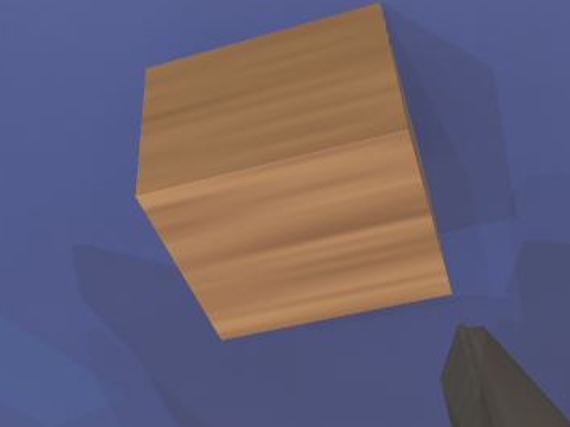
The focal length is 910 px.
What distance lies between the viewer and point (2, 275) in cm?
14.3

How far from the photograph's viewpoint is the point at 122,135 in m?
0.12

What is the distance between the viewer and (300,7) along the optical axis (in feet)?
0.35

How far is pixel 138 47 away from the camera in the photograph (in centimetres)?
11.1

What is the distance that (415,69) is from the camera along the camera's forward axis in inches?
4.59

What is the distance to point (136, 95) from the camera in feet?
0.38

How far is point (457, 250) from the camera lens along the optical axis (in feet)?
0.47

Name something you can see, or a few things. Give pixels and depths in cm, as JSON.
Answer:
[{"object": "block", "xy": [290, 176], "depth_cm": 9.8}]

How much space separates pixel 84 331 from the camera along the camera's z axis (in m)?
0.15
